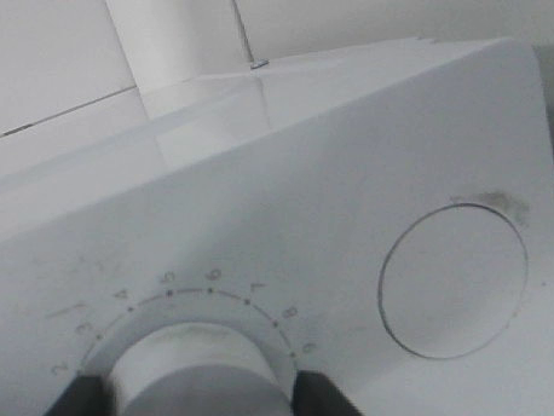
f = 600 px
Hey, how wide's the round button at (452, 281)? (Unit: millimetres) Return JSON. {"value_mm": 35}
